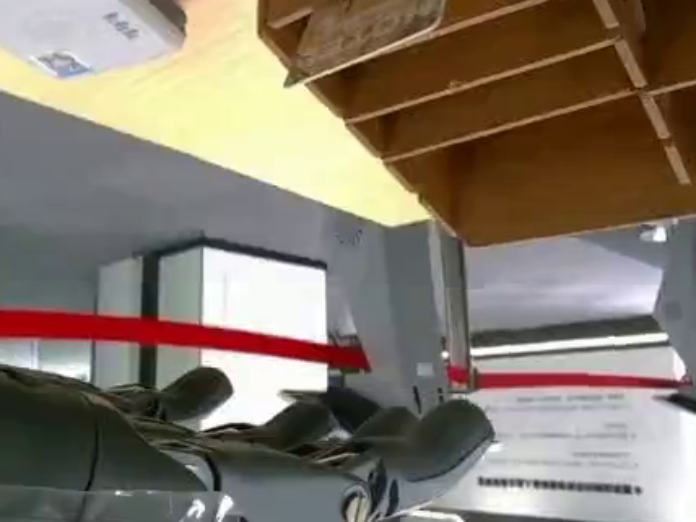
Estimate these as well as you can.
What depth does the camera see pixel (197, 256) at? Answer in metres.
3.56 m
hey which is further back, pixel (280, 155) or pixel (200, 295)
Pixel (200, 295)
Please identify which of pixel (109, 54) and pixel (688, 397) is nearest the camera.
Pixel (109, 54)
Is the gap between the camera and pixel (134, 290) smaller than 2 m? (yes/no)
No
